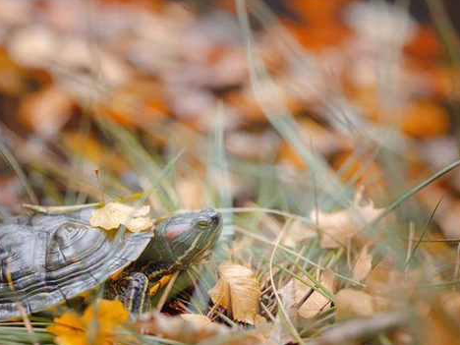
Input: Depth-wise, the orange leaf @ (89, 327) or the curled dry leaf @ (344, 223): which comes first?
Output: The orange leaf
Input: How long would a straight line from the curled dry leaf @ (344, 223) to the turtle shell @ (27, 265) be (m)?
Output: 0.240 m
Input: Measure the straight-line distance from the thin twig @ (330, 341) to the orange leaf @ (89, 327). Report lengths in m.
Output: 0.151 m
